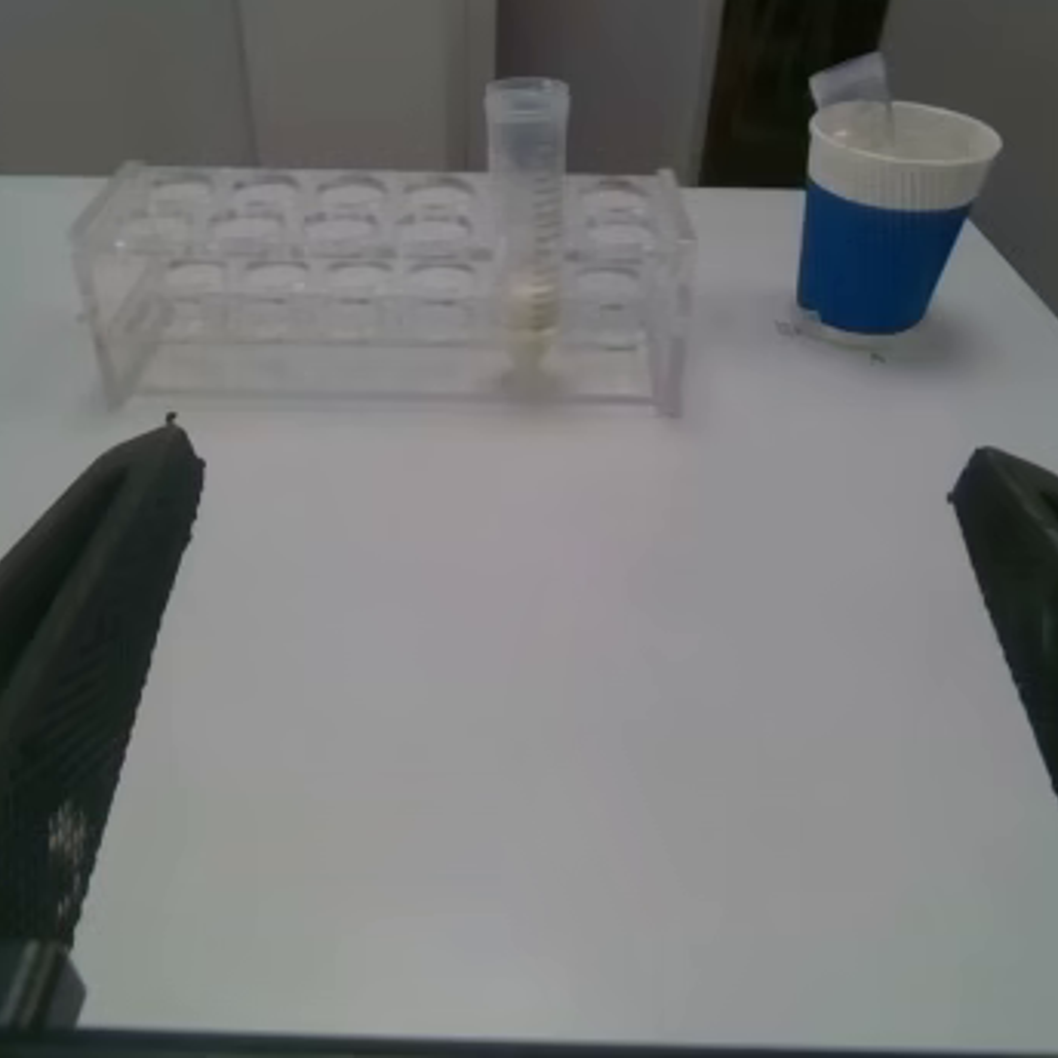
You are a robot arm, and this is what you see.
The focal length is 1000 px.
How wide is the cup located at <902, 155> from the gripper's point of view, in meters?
0.06m
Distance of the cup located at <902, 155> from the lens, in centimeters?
43cm
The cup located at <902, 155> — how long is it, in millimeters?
102mm
